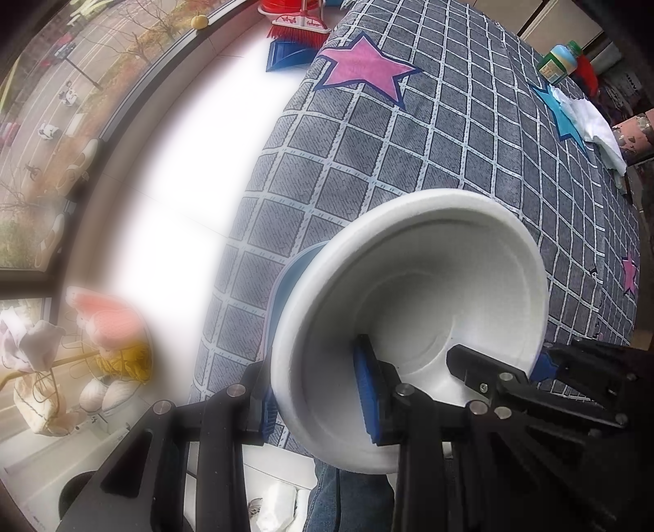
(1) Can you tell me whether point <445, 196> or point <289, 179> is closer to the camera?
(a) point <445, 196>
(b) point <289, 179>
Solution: (a)
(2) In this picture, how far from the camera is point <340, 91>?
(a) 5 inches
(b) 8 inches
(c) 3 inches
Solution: (b)
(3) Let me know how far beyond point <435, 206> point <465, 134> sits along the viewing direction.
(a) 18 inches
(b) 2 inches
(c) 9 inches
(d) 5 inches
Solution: (d)
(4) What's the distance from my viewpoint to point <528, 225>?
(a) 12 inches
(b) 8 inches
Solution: (b)
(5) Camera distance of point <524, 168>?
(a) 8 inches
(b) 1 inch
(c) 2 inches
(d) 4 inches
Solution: (a)
